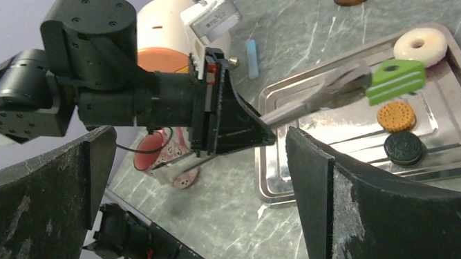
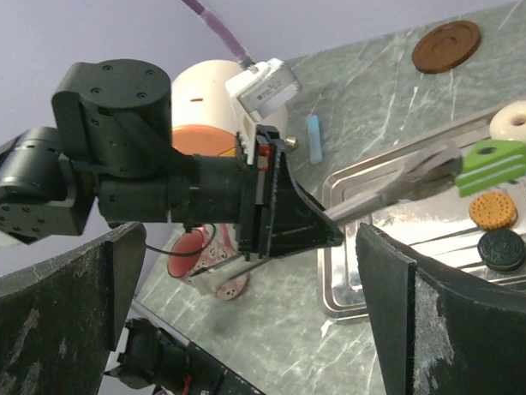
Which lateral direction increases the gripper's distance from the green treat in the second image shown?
Left.
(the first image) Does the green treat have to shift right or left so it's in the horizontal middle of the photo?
Left.
